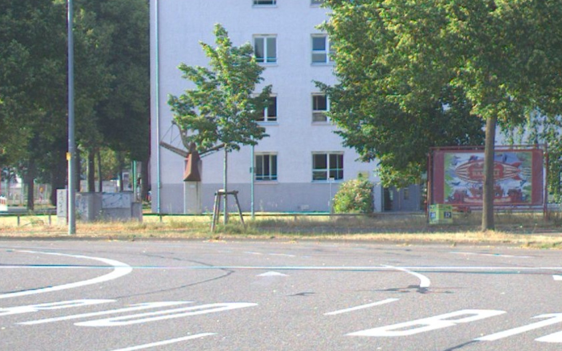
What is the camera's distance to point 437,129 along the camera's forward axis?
69238 millimetres

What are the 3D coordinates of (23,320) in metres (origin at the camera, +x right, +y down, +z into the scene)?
(-2.44, 1.37, 21.79)

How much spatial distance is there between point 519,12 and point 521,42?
2190mm

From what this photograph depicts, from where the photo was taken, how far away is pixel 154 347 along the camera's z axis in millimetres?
18480

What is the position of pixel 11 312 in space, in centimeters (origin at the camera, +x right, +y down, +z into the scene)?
(-267, 136, 2282)

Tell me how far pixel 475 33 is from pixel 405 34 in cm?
471

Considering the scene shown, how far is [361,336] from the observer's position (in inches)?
789

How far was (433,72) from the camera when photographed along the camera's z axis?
2280 inches

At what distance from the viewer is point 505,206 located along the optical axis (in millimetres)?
56695

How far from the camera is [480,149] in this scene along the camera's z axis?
6893 cm

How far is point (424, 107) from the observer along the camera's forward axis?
68726mm

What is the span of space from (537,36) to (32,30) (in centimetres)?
1841

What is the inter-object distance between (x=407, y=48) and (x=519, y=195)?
11618 mm

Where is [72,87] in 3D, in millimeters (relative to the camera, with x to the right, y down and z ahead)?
(-6165, -2600, 68083)

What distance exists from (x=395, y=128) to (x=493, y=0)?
17.1 metres

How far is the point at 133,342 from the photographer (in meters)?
19.1

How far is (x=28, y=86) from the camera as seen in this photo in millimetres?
66681
